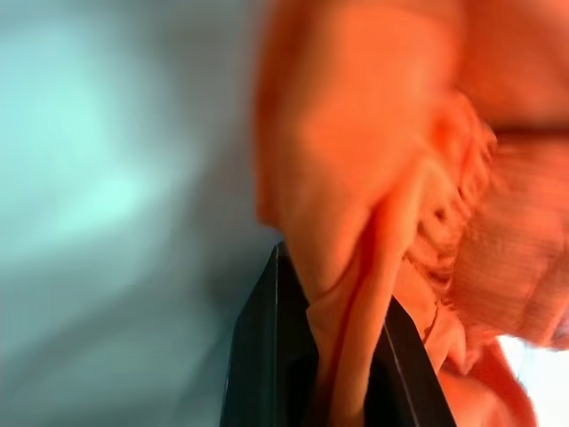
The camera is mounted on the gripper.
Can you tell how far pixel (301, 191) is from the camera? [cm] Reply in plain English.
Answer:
The camera is 6.3 cm from pixel (301, 191).
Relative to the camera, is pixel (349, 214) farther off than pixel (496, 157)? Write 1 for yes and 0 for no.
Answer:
0
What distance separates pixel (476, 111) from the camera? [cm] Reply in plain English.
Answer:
Estimated at 9.2 cm.
